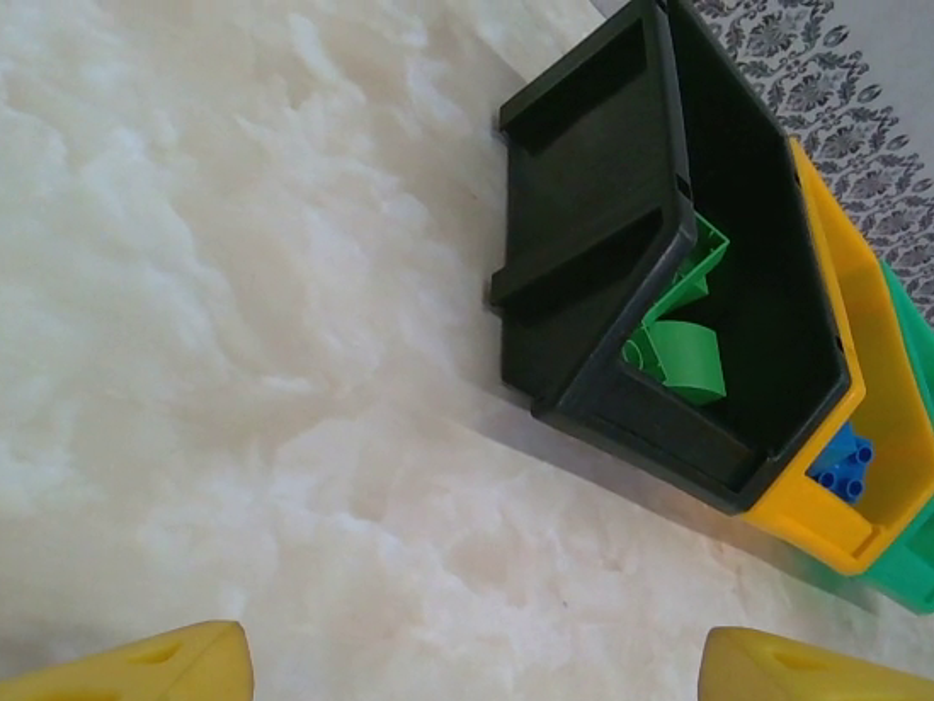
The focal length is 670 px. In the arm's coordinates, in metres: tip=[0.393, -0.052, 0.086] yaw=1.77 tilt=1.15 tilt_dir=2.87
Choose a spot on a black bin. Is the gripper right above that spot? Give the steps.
Black bin: at (592, 188)
Where the gripper would land: (231, 693)
Offset right in the picture ≈ 0.072 m
Offset up in the picture ≈ 0.159 m
Picture right, in the arm's axes = (cos(yaw), sin(yaw)) = (cos(1.77), sin(1.77)) = (-0.198, 0.980)
Picture up, in the arm's axes = (-sin(yaw), cos(yaw)) = (-0.980, -0.198)
Move = offset right * picture right + offset up * picture up = 0.072 * (-0.198, 0.980) + 0.159 * (-0.980, -0.198) = (-0.170, 0.039) m
Goal = tip + move = (0.393, -0.052) + (-0.170, 0.039) = (0.223, -0.013) m
Length of the move = sqrt((-0.170)^2 + 0.039^2) = 0.174 m
Lined up (within 0.02 m)? 0.174 >= 0.02, so no
